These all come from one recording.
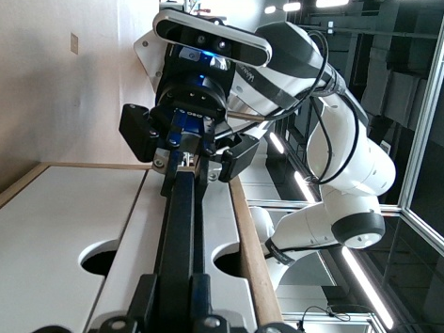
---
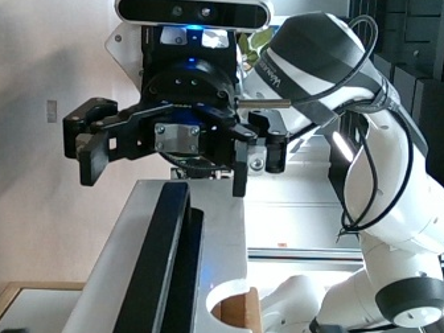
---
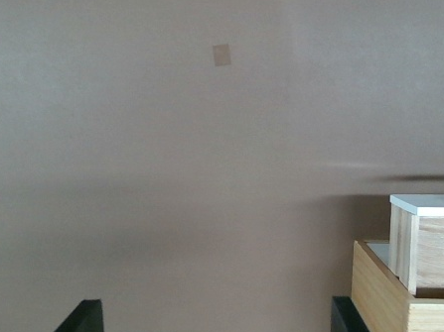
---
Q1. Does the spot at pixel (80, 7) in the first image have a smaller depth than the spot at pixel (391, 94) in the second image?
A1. yes

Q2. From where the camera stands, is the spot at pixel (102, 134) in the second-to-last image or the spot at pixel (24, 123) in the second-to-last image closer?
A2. spot at pixel (102, 134) in the second-to-last image

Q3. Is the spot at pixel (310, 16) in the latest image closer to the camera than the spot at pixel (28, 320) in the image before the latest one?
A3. no

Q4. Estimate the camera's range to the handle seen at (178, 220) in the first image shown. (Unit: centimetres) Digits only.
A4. 20.3

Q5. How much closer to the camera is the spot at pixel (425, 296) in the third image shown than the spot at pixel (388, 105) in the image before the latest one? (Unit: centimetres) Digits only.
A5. 20.5

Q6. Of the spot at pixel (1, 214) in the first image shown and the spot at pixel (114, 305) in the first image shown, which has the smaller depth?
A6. spot at pixel (114, 305) in the first image shown

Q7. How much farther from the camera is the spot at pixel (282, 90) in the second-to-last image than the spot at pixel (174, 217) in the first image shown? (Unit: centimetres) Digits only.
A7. 35.5

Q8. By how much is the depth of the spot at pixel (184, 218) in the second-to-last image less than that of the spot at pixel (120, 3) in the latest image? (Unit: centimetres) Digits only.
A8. 26.7

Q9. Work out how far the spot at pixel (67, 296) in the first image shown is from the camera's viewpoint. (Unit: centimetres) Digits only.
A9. 19.1

